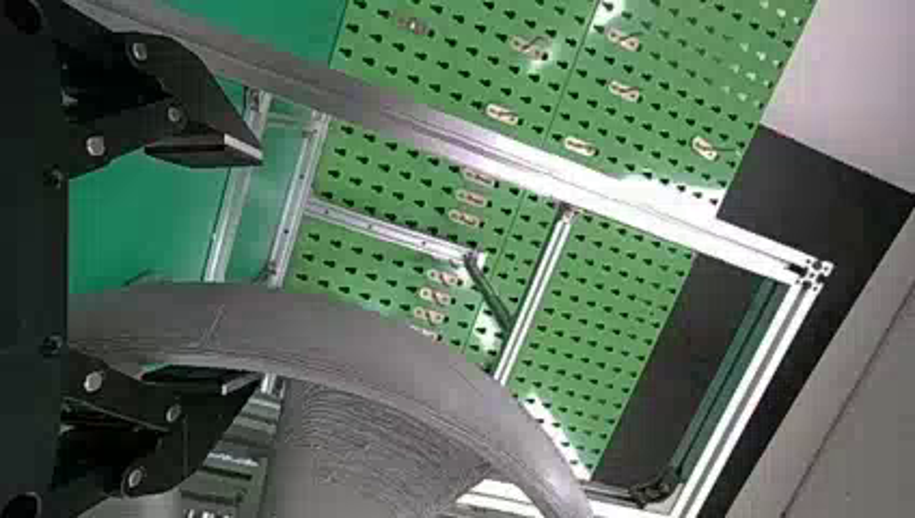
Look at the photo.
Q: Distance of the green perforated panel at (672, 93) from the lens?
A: 109.1 centimeters
